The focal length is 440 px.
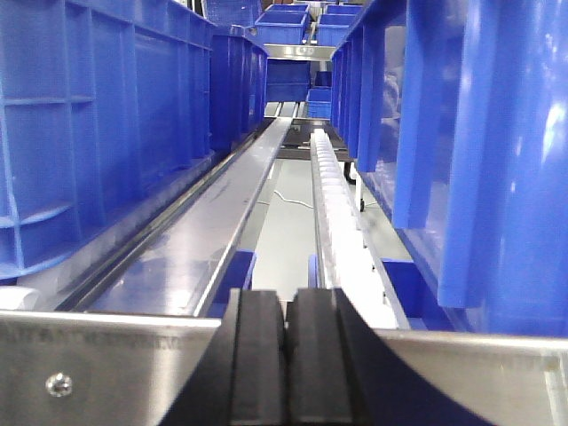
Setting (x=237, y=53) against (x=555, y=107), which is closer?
(x=555, y=107)

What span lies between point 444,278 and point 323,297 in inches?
4.62

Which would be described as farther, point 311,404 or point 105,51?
point 105,51

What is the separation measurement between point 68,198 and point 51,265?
4.0 cm

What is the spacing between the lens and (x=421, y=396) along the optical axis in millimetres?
69

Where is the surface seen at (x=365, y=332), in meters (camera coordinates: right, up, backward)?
(0.016, -0.027, -0.089)

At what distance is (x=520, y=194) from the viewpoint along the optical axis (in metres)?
0.147

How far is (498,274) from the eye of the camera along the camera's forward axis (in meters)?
0.159

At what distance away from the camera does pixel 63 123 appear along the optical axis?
238mm

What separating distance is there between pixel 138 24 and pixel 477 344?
11.85 inches

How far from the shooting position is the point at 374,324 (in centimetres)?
24.3

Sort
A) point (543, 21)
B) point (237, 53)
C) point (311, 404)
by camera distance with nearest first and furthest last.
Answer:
point (311, 404) < point (543, 21) < point (237, 53)

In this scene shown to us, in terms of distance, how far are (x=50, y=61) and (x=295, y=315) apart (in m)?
0.198

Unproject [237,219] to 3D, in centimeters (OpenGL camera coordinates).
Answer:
(-4.0, -1.8, -36.2)

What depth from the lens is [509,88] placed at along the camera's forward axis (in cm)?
14.7

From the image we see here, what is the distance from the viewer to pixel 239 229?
0.348 metres

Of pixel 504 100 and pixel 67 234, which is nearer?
pixel 504 100

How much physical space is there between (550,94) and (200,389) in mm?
129

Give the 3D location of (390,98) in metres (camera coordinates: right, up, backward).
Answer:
(0.084, 0.080, -0.351)

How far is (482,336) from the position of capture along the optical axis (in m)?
0.164

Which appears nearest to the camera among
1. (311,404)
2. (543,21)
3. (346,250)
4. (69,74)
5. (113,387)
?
(311,404)

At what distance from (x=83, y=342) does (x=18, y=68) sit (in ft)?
0.417

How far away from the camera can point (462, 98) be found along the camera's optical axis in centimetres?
16.5
